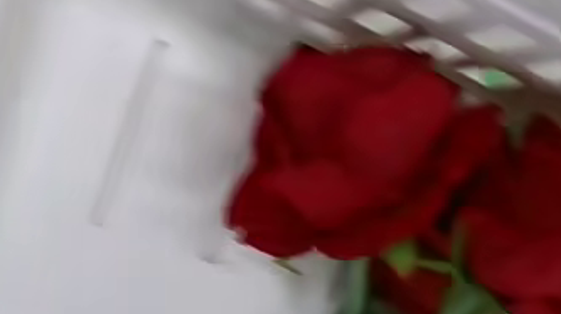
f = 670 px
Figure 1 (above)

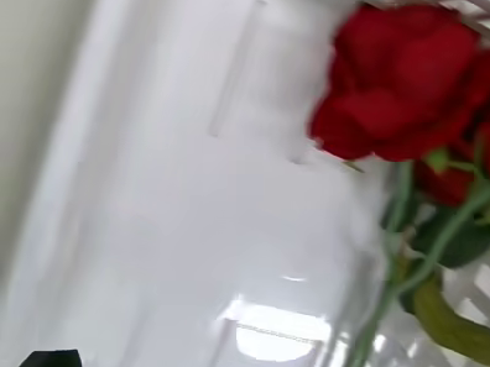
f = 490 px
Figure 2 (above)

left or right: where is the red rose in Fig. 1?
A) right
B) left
A) right
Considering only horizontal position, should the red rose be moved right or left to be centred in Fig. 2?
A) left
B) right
A) left
